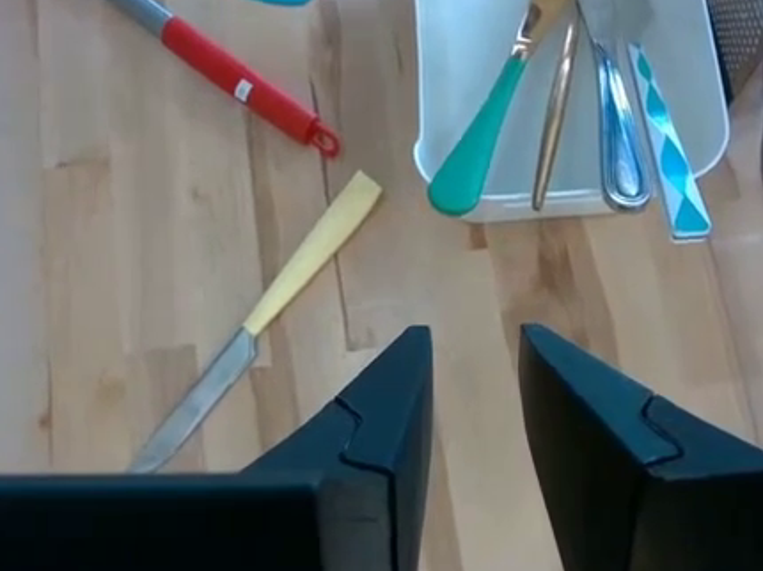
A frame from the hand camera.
**Question:** With 12 o'clock as straight ahead, which is closer to the direction of the red spatula at (178,36) for a viewer in front of the camera looking back at it: 3 o'clock or 9 o'clock?
1: 9 o'clock 2: 3 o'clock
**Answer:** 2: 3 o'clock

**Question:** Seen from the reverse side of a transparent slide of this photo, which side of the cream-handled knife at (352,206) is the red spatula at (178,36) on: left or right?
1: right 2: left
**Answer:** 1: right

**Question:** From the camera's perspective, if the gripper moves sideways to knock the cream-handled knife at (352,206) aside, is the gripper side closest to the cream-handled knife at (352,206) its right or left?
1: left 2: right
**Answer:** 1: left

